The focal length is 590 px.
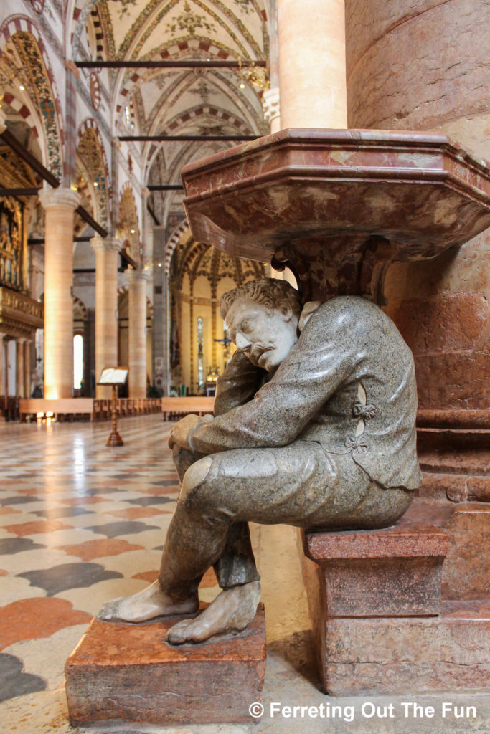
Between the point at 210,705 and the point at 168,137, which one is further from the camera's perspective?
the point at 168,137

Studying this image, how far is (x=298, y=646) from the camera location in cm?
181

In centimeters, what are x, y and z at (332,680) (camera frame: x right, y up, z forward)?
(23, -81, 151)

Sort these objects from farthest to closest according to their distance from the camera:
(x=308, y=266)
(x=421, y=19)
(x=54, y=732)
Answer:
(x=421, y=19), (x=308, y=266), (x=54, y=732)

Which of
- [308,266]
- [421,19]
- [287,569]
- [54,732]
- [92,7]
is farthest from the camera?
[92,7]

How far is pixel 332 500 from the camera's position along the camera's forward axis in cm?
144

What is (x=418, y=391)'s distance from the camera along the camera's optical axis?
6.61 feet

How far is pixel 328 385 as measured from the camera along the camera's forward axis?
4.74 feet

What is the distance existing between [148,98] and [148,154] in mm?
2342

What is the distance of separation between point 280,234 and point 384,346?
1.51ft

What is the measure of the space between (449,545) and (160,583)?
2.70 ft

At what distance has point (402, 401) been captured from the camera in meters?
1.52

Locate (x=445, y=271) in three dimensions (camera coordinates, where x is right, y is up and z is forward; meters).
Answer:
(0.67, 0.32, 1.96)

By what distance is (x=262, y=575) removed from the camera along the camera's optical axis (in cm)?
255

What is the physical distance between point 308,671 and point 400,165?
1367 millimetres

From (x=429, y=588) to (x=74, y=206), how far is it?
15963 millimetres

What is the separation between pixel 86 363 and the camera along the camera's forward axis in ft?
101

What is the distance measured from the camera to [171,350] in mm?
34000

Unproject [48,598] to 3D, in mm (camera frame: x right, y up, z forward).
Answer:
(-766, -905, 2283)

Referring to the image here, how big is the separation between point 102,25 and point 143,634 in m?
20.5

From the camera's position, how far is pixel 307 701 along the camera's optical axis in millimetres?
1484

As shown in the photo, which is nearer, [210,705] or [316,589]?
[210,705]
